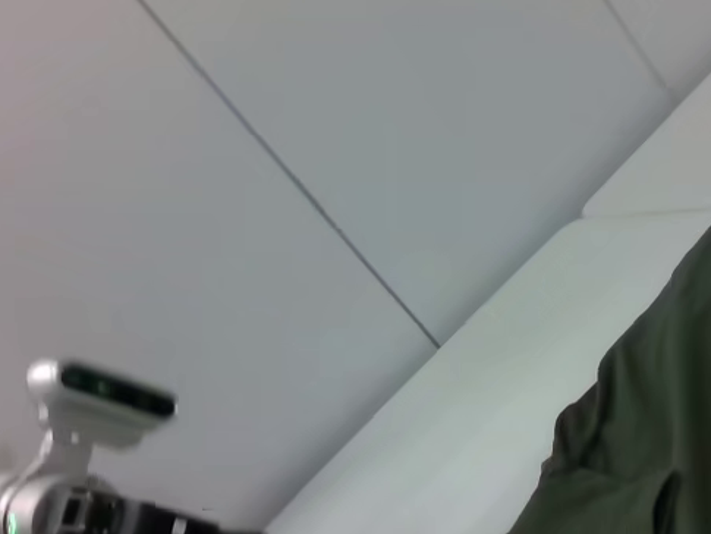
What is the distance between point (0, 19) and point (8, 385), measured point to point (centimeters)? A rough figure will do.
34 centimeters
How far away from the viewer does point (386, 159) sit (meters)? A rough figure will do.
0.94 meters
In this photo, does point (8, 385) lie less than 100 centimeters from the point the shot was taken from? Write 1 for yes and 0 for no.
1
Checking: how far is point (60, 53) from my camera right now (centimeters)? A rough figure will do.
85 centimeters
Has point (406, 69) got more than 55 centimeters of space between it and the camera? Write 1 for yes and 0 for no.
1
